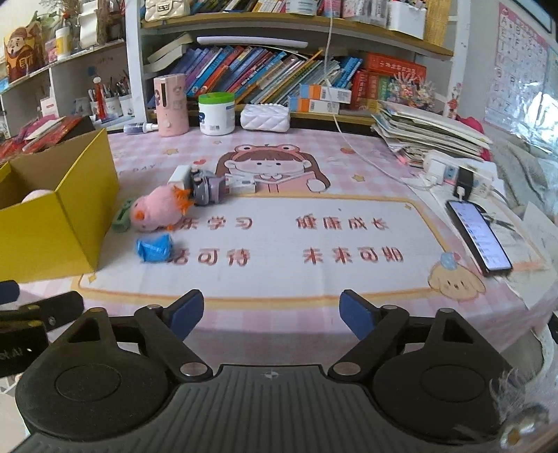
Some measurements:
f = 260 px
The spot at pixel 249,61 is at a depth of 26.0 in.
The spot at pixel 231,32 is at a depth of 24.3 in.
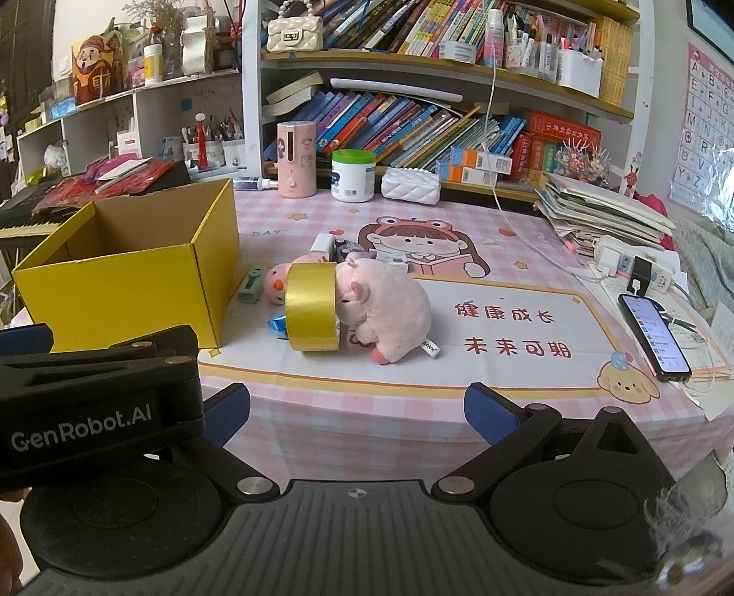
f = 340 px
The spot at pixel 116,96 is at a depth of 28.8 in.
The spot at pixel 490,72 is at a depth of 23.5 in.
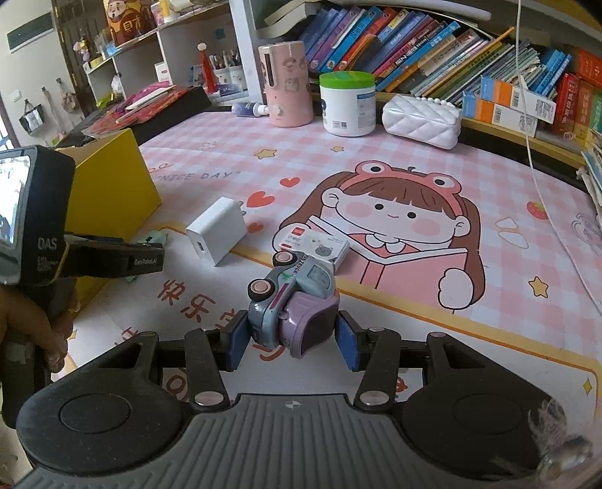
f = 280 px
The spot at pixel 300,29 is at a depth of 19.6 in.
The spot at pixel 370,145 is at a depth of 16.2 in.
